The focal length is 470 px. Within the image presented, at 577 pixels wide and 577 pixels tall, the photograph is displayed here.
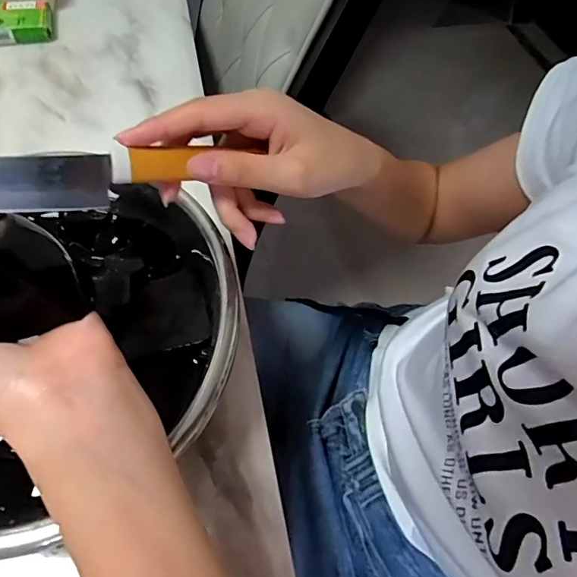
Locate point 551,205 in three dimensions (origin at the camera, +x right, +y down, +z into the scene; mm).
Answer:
(148, -50, 281)

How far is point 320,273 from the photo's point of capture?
115.4 cm

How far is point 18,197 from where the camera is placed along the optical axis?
20.0cm

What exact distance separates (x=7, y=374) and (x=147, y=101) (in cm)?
41.1

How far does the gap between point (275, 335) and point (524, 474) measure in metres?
0.390

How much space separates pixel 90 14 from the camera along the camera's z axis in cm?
55.3

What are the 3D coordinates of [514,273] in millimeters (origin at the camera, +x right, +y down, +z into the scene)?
(125, -11, 282)

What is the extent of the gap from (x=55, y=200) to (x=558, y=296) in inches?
9.58

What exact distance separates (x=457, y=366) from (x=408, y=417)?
0.105 m

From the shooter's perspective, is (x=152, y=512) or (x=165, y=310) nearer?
(x=152, y=512)

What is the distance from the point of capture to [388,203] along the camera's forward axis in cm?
39.2

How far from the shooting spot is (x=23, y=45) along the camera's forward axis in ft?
1.667

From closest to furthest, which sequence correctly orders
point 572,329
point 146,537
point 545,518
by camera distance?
point 146,537 → point 572,329 → point 545,518

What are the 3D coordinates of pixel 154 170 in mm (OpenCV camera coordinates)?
(-69, -60, 226)

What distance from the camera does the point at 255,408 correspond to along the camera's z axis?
37.7cm

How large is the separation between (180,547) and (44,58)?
55.0cm

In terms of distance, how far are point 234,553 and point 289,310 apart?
0.367 metres

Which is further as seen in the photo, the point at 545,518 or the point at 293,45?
the point at 293,45

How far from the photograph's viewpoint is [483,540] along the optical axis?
0.947ft

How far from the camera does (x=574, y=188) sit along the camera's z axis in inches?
10.71

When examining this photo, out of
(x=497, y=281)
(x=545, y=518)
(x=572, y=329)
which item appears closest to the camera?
(x=572, y=329)

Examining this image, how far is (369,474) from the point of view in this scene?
480mm

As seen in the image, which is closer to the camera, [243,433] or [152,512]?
[152,512]
